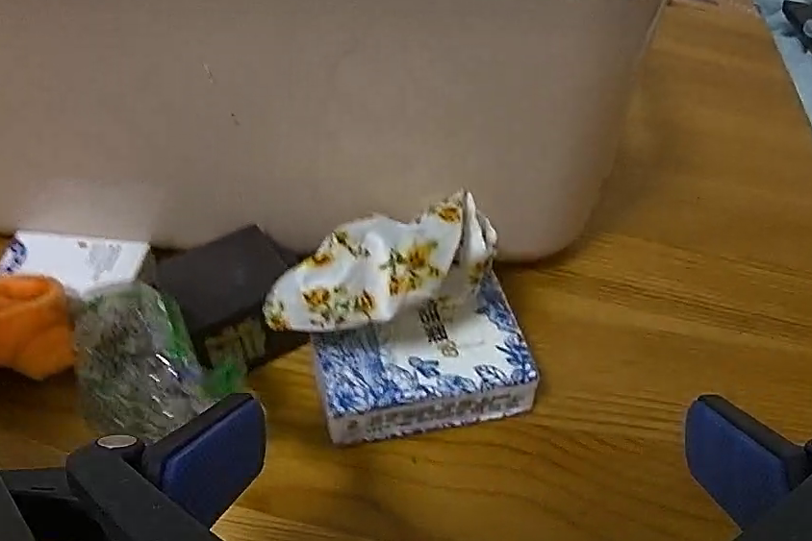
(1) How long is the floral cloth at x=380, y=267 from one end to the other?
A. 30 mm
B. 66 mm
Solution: B
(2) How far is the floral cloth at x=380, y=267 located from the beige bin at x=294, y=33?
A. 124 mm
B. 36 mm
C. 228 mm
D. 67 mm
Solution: D
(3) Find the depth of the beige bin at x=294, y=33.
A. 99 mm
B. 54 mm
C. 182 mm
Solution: C
